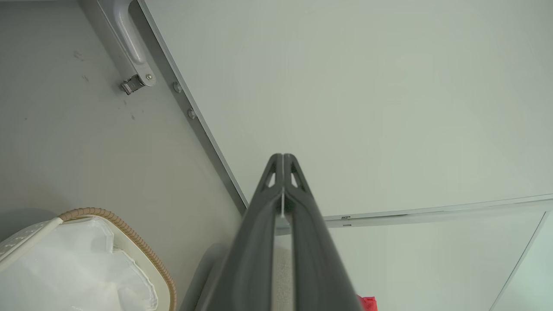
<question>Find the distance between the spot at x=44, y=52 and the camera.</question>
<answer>0.382 m</answer>
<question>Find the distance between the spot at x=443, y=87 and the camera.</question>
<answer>0.544 m</answer>
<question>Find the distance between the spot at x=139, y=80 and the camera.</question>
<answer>0.521 m</answer>
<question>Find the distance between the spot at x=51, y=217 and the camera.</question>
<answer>0.359 m</answer>
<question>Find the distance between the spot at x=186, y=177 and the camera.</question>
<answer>0.708 m</answer>
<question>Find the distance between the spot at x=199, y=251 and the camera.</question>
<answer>0.706 m</answer>
